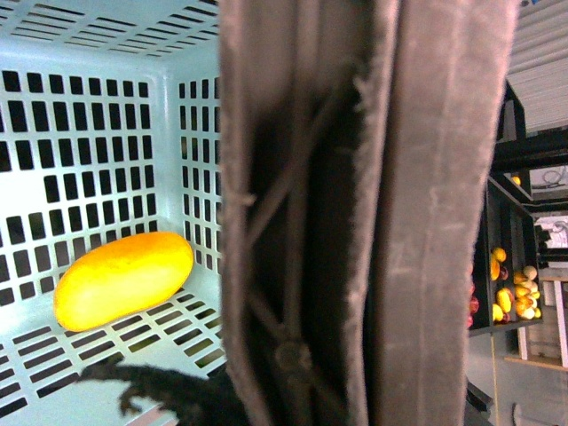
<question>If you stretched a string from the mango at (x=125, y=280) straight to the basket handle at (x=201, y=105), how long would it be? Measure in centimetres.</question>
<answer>15.5 cm</answer>
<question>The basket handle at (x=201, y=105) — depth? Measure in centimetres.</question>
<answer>29.2 cm</answer>
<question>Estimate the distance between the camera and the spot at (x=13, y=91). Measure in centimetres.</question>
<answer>24.5 cm</answer>
